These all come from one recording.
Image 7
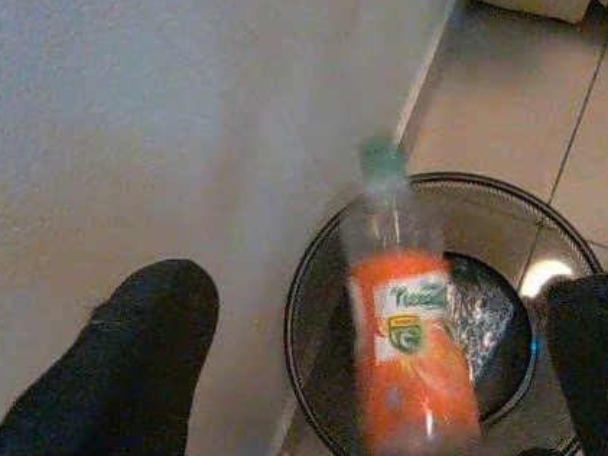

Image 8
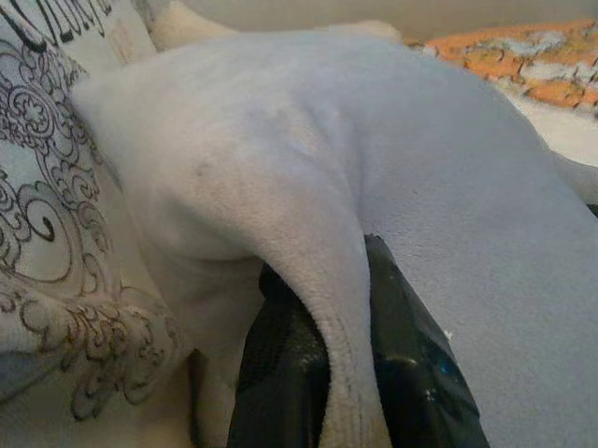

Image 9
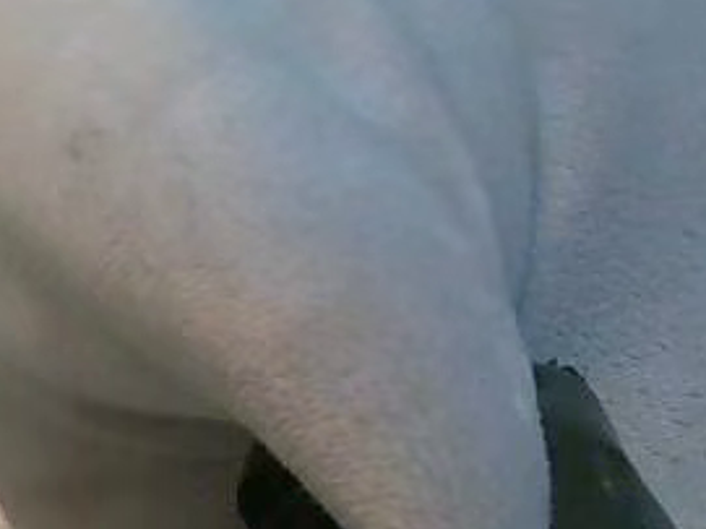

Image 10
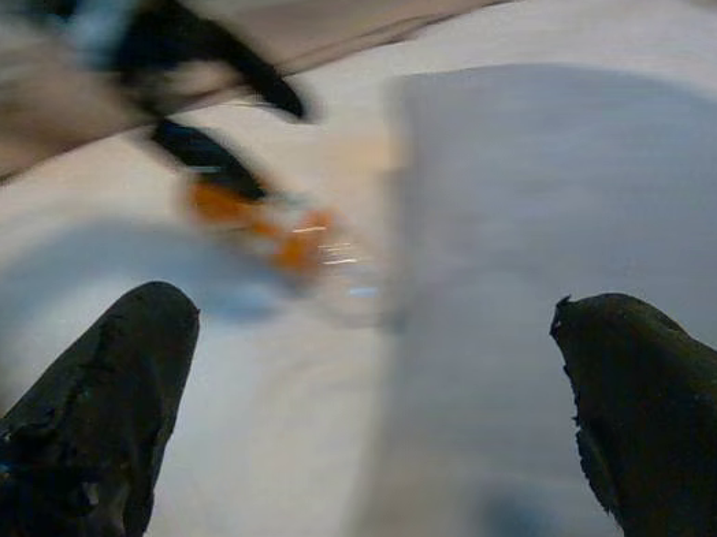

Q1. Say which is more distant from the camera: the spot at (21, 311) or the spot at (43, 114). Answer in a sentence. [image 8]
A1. Between the spot at (21, 311) and the spot at (43, 114), the object deeper in the scene is the spot at (43, 114).

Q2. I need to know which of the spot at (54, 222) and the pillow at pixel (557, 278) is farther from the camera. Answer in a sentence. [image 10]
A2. Of the spot at (54, 222) and the pillow at pixel (557, 278), the one sitting further away is the spot at (54, 222).

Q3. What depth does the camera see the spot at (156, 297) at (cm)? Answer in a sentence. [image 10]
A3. The spot at (156, 297) lies at roughly 9.1 cm from the camera.

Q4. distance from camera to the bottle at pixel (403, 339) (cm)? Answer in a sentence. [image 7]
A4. The distance from the camera to the bottle at pixel (403, 339) is 38.4 cm.

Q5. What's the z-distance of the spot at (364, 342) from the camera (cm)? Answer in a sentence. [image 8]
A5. The depth of the spot at (364, 342) is 6.0 cm.

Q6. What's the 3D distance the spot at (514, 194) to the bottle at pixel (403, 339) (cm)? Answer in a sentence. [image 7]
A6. The 3D distance between the spot at (514, 194) and the bottle at pixel (403, 339) comes to 18.6 cm.

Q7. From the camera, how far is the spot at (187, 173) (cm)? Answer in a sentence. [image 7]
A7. Seen from the camera, the spot at (187, 173) lies at a depth of 29.9 cm.

